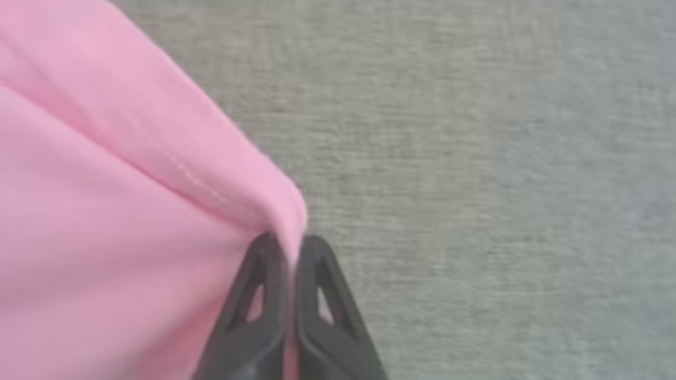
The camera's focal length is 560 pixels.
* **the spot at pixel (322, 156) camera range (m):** 0.128
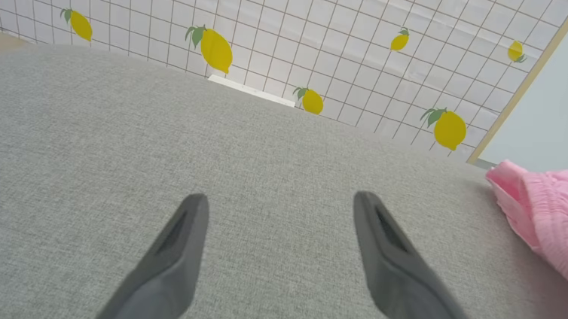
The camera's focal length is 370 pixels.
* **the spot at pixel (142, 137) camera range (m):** 0.264
